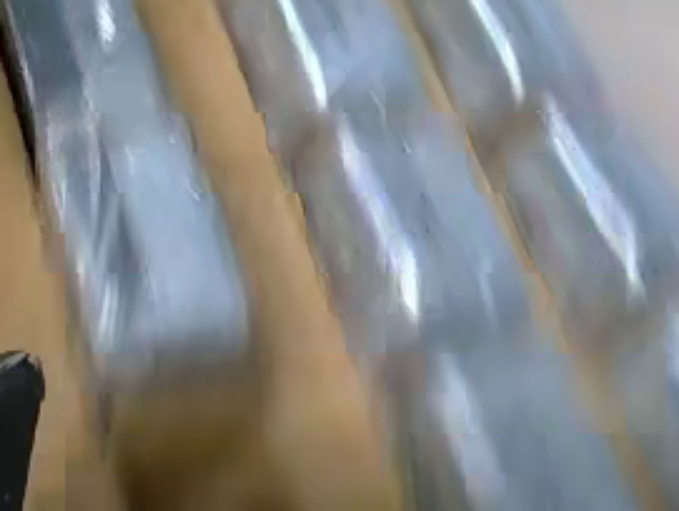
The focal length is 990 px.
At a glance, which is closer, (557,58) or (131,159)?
(131,159)

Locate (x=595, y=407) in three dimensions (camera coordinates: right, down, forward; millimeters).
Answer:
(45, 27, 175)

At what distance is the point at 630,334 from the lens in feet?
0.578

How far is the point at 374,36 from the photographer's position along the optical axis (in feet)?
0.628

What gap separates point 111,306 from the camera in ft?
0.446

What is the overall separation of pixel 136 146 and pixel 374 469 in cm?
6.3

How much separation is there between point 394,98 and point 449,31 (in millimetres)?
35

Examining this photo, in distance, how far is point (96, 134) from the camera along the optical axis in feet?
0.515

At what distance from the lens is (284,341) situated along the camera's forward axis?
0.518 ft

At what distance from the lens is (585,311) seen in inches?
7.13

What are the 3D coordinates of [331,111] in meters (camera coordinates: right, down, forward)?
(-0.002, -0.025, 0.177)

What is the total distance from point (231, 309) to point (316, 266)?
2.8 centimetres

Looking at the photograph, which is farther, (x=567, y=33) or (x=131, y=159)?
(x=567, y=33)

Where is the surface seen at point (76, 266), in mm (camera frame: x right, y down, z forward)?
(-37, 2, 140)

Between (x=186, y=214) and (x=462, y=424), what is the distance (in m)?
0.052

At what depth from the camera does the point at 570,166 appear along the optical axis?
0.193 meters

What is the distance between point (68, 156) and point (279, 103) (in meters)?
0.044

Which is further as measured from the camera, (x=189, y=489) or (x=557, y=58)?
(x=557, y=58)

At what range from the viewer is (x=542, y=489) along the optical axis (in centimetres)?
14.5

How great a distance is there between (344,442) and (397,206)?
0.042m

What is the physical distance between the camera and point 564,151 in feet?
0.640
